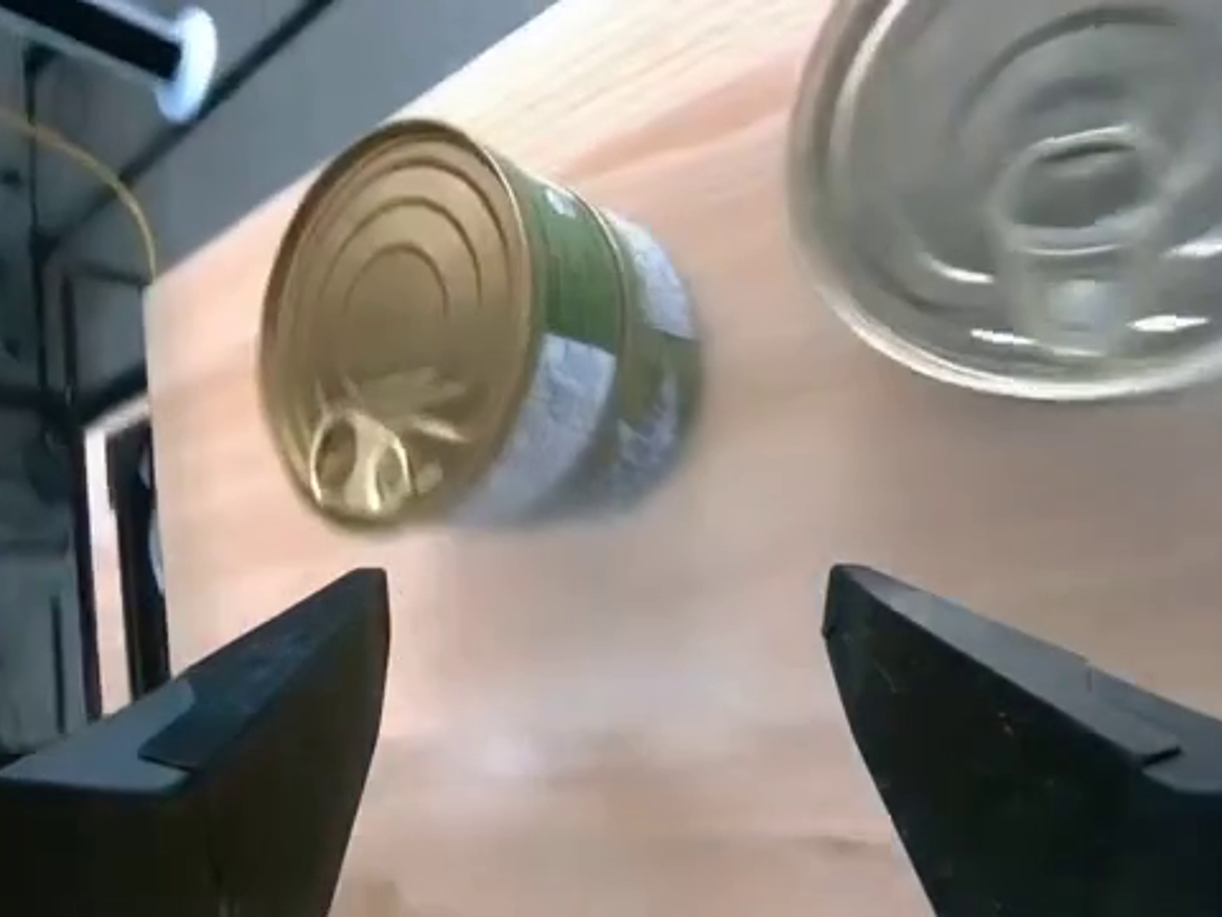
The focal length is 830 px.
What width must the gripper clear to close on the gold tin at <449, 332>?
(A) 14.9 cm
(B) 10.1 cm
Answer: B
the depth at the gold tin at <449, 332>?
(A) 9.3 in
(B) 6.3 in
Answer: B
